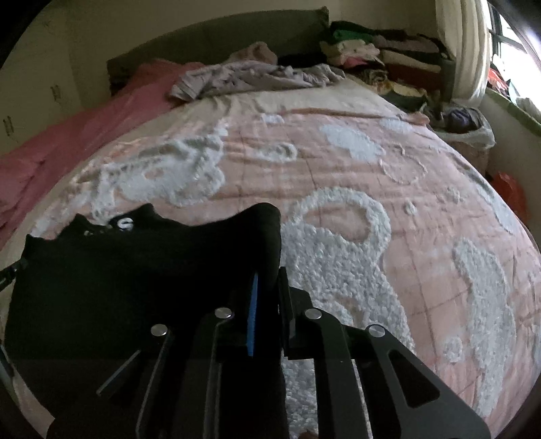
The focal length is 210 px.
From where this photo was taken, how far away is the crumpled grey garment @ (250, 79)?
649 millimeters
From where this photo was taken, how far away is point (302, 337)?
71 millimeters
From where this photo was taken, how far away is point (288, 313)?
83 millimeters
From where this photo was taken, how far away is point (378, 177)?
224 millimeters
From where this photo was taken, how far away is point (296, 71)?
650 millimeters
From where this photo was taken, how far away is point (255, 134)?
341 millimeters
